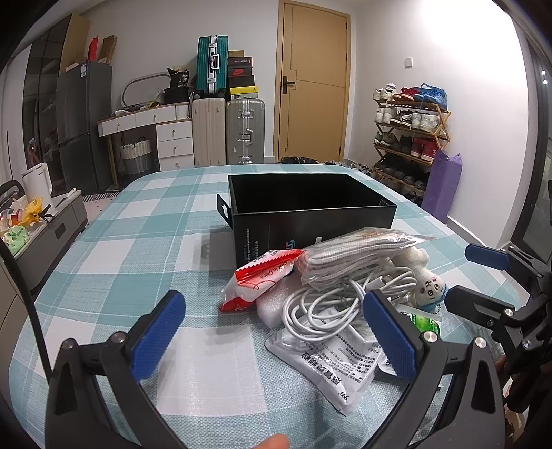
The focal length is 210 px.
camera-to-box located at 236,81 distance (centimeters) = 157
the red-and-white packet breadth (centimeters) = 2
the red-and-white packet range from camera (centimeters) = 14
